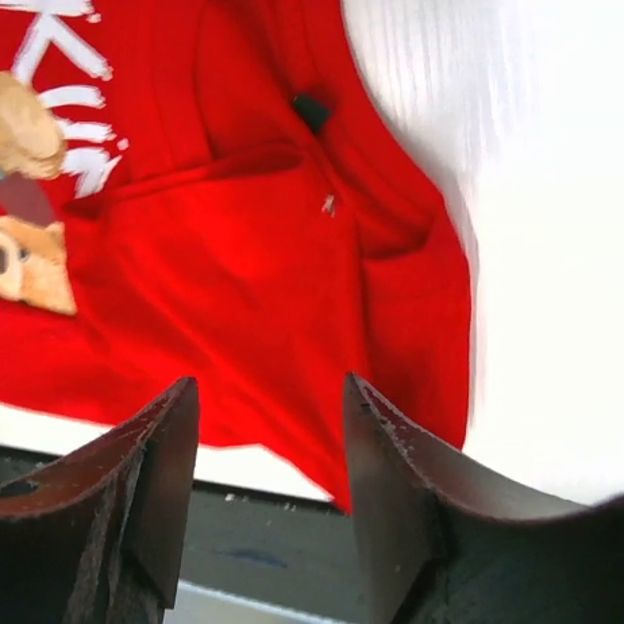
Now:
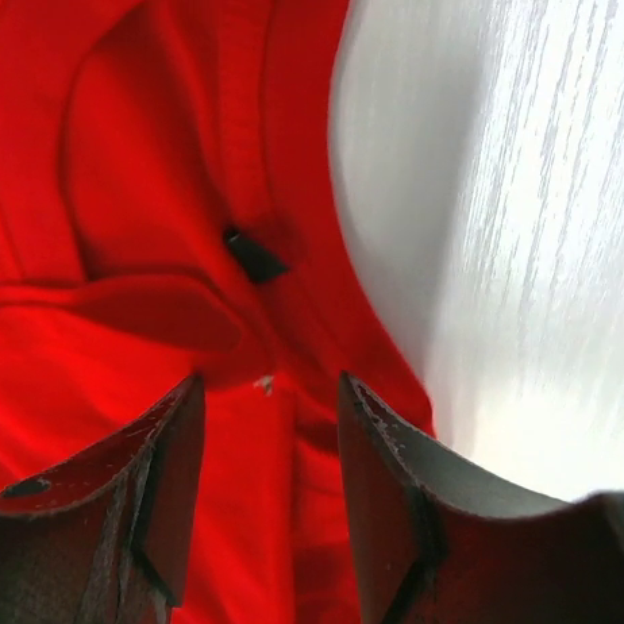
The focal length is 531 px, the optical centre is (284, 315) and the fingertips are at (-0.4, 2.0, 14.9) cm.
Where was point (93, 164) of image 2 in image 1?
[211, 78]
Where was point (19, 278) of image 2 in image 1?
[174, 167]
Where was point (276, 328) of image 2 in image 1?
[328, 166]
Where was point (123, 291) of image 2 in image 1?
[234, 161]
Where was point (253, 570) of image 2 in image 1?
[338, 375]
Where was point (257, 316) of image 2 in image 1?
[314, 156]
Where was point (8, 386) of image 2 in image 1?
[170, 252]
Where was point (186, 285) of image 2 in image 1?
[274, 149]
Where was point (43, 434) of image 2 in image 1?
[195, 291]
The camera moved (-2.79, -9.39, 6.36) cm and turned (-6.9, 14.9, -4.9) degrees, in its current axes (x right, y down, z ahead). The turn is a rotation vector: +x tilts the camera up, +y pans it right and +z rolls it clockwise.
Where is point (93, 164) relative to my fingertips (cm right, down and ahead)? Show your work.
Match in image 1: (211, 78)
Lens distortion: small
Corrected for the turn = (211, 78) rotated by (6.9, -14.9, 4.9) degrees = (78, -37)
Shift in y = -37 − 164 = -201 px
Pixels from centre = -37 − 315 = -352 px
Depth = (focal length × move down − pixels from centre × move ahead) ÷ shift = (531 × (-9.39) − (-352) × 6.36) ÷ (-201) = (-4986.09 − (-2238.72)) ÷ (-201) = -2747.37 ÷ (-201) = 13.7 cm
Right of the camera = (x − centre x) × depth ÷ focal length = (93 − 284) × 13.7 ÷ 531 = -4.9 cm
Down from the camera = (y − centre y) × depth ÷ focal length = (164 − 315) × 13.7 ÷ 531 = -3.9 cm
From the fingertips = (right, down, depth) − fingertips = (-4.9, -3.9, 13.7) − (-0.4, 2.0, 14.9) = (-4.5, -5.9, -1.2) cm
Would the fingertips close on that exact spot? no
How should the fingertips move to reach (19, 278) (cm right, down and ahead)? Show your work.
Match in image 1: (174, 167)
Lens distortion: small
Corrected for the turn = (174, 167) rotated by (6.9, -14.9, 4.9) degrees = (28, 60)
Shift in y = 60 − 278 = -218 px
Pixels from centre = 60 − 315 = -255 px
Depth = (focal length × move down − pixels from centre × move ahead) ÷ shift = (531 × (-9.39) − (-255) × 6.36) ÷ (-218) = (-4986.09 − (-1621.8)) ÷ (-218) = -3364.29 ÷ (-218) = 15.4 cm
Right of the camera = (x − centre x) × depth ÷ focal length = (19 − 284) × 15.4 ÷ 531 = -7.7 cm
Down from the camera = (y − centre y) × depth ÷ focal length = (278 − 315) × 15.4 ÷ 531 = -1.1 cm
From the fingertips = (right, down, depth) − fingertips = (-7.7, -1.1, 15.4) − (-0.4, 2.0, 14.9) = (-7.3, -3.1, 0.5) cm
Would the fingertips close on that exact spot? no
